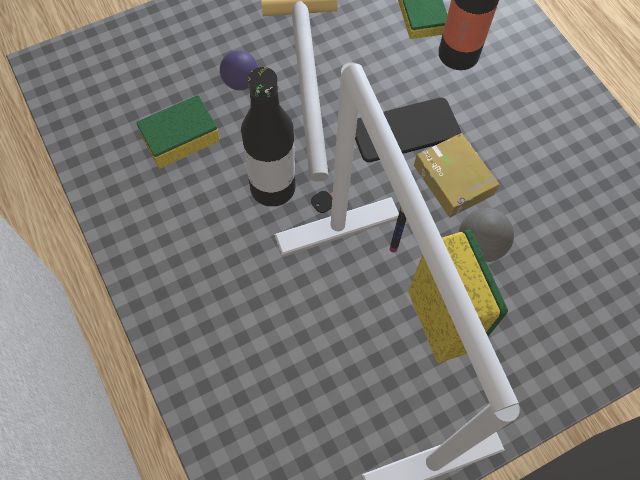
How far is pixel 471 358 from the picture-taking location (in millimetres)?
514

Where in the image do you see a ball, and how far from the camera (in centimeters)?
(237,69), 95.4 centimeters

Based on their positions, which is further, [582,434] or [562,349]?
[582,434]

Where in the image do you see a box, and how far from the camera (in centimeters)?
[456, 175], 91.5 centimeters

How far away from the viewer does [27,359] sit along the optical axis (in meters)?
1.044

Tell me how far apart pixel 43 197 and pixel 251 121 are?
1.167 metres

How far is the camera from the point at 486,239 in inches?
33.28

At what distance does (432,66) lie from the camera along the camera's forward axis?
102.2cm

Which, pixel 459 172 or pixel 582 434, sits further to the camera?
pixel 582 434

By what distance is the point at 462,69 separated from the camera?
101.8 cm

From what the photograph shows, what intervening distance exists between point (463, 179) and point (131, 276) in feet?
1.433

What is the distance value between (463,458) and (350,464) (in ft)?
0.412

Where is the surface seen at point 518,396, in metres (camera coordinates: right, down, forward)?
(0.232, 0.183, 0.830)

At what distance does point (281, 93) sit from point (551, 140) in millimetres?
378

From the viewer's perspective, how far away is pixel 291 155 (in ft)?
2.757

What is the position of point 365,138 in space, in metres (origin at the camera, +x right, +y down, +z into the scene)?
(0.061, -0.137, 0.961)

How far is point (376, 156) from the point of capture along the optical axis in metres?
0.950

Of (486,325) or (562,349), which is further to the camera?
(562,349)

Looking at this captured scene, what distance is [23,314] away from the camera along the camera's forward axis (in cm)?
115.1
